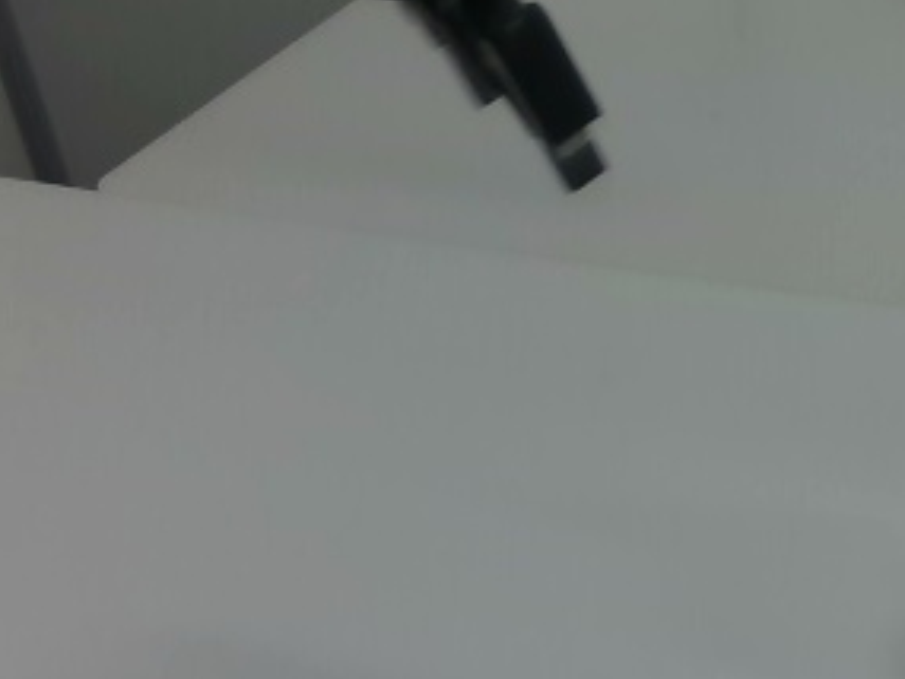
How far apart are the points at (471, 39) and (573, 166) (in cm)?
7.1
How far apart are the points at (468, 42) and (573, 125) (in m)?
0.06
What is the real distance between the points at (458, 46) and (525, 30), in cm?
4.9
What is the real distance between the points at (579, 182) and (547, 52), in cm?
7.9
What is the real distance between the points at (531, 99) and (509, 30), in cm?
3.2
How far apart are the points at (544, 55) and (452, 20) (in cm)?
5.3
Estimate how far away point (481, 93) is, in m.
0.92
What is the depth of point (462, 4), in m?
0.80
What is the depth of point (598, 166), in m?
0.85
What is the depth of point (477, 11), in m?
0.80
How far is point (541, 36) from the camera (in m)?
0.79
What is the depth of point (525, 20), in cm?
78.2
